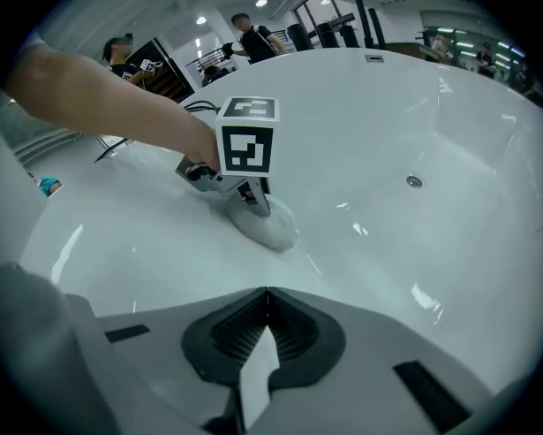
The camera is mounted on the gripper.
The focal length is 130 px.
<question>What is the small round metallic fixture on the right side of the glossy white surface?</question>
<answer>A drain</answer>
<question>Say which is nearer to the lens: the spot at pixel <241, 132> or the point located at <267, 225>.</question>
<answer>The spot at pixel <241, 132>.</answer>
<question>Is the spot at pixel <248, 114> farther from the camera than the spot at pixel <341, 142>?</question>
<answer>No.</answer>
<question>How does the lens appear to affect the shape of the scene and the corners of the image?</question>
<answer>Fisheye distortion with dark corners</answer>
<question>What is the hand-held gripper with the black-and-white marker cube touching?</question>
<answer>It is touching a pale, rounded, soft-looking item that rests on the glossy white surface.</answer>
